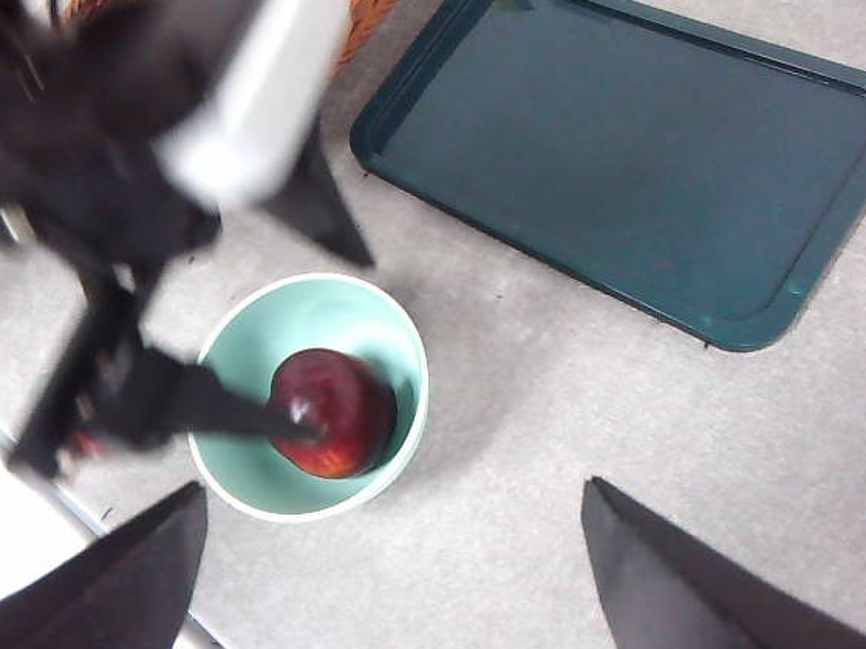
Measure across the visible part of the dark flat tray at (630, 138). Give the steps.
Real span ≈ 27.0 cm
Edges: (424, 28), (847, 237)
Apparent span = √((847 − 424)² + (237 − 28)²) = 472 px
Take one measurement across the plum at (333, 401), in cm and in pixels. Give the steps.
Real span ≈ 5.8 cm
Edges: (321, 477), (341, 353)
Apparent span = √((341 − 321)² + (477 − 353)²) = 126 px
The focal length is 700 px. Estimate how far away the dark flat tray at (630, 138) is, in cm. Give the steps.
Depth = focal length × real span / apparent span = 700 × 27.0 / 472 = 40.0 cm
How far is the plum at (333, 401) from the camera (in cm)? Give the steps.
Depth = focal length × real span / apparent span = 700 × 5.8 / 126 = 32.2 cm
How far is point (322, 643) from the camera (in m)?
0.335
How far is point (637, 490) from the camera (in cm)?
32.0
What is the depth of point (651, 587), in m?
0.095
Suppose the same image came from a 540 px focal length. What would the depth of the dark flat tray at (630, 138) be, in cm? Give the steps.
Depth = focal length × real span / apparent span = 540 × 27.0 / 472 = 30.9 cm
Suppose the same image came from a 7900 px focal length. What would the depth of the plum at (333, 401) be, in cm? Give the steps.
Depth = focal length × real span / apparent span = 7900 × 5.8 / 126 = 363.7 cm
